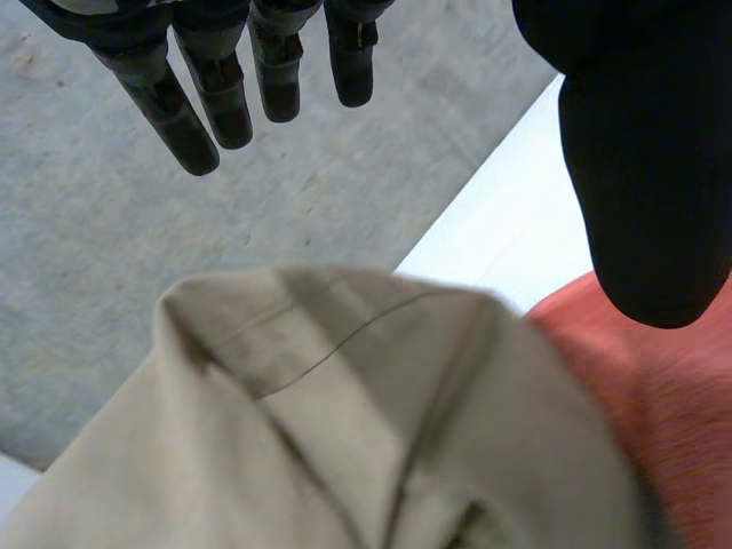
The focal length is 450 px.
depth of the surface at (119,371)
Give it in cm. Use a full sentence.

The z-distance from the camera to the surface at (119,371) is 48.0 centimetres.

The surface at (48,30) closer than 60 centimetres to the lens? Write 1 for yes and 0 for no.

1

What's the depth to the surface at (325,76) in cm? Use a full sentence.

Judging by eye, the surface at (325,76) is 46.7 centimetres from the camera.

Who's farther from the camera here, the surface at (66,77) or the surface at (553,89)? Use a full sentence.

Of the surface at (66,77) and the surface at (553,89), the more remote from the camera is the surface at (553,89).

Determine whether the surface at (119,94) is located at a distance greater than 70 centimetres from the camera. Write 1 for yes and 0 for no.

0

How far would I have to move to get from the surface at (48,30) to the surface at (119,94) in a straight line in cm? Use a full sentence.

The segment joining the surface at (48,30) and the surface at (119,94) has a length of 7.3 centimetres.

